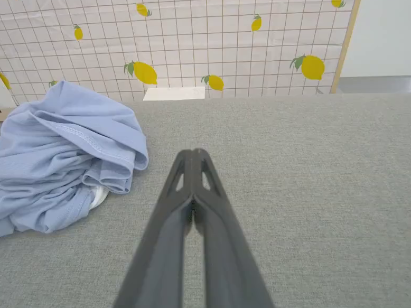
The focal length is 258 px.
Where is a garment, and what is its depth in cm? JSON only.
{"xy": [52, 164], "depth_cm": 23.1}
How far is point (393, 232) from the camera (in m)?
0.22
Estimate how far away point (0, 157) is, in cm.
23.2
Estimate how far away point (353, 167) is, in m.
0.28
